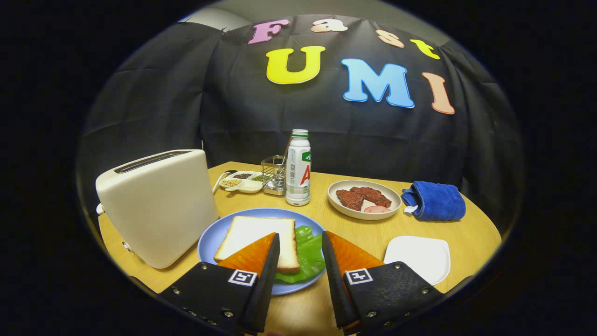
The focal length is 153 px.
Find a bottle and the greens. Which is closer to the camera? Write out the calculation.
Bottle: at (298, 170), depth: about 35.6 cm
Greens: at (309, 254), depth: about 17.8 cm
Depths: 17.8 < 35.6
Answer: greens
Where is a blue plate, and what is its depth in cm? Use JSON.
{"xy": [212, 242], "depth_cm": 19.8}
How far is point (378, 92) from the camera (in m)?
0.543
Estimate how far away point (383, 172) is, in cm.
65.4
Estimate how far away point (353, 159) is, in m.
0.668
